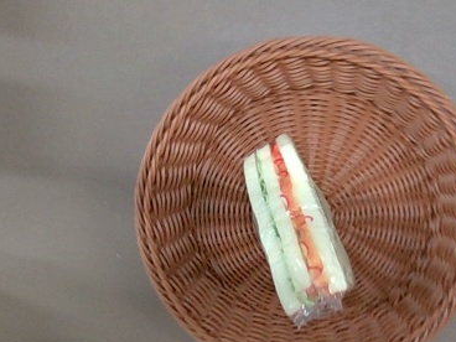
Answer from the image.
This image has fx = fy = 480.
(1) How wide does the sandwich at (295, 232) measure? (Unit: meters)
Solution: 0.055 meters
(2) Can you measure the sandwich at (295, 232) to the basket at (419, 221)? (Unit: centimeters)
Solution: 13.9 centimeters
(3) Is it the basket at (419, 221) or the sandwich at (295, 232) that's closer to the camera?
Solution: the sandwich
